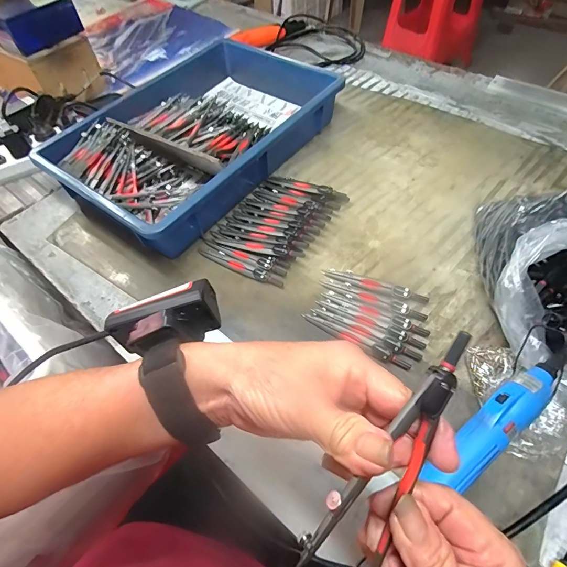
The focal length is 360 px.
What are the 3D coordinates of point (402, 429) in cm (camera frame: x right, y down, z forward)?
(5.5, 6.8, 16.6)

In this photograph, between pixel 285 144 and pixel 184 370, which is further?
pixel 285 144

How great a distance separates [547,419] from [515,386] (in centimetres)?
6.2

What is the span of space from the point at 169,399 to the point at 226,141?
453 millimetres

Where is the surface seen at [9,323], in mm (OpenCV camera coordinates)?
(-260, 38, 341)

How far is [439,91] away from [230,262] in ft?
1.769

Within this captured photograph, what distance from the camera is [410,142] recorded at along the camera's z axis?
0.611 m

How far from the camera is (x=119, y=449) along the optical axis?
211 mm

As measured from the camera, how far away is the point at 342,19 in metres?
2.193

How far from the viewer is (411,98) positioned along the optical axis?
683mm

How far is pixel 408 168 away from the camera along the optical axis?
0.577 m

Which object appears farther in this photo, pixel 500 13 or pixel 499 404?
pixel 500 13

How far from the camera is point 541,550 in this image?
0.298 meters

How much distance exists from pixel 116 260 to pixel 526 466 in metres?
0.532

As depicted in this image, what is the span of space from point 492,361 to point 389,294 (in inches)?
5.06

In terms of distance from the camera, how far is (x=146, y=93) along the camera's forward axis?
2.100 feet

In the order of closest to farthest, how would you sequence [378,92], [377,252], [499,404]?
[499,404] → [377,252] → [378,92]

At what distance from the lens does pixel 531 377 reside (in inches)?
13.02

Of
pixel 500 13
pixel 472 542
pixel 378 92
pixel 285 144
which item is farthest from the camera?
pixel 500 13

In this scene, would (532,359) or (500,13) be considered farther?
(500,13)

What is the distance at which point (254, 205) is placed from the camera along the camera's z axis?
534 millimetres

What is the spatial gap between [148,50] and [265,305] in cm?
78.1

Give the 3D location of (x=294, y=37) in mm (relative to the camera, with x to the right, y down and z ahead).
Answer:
(25, -573, 835)
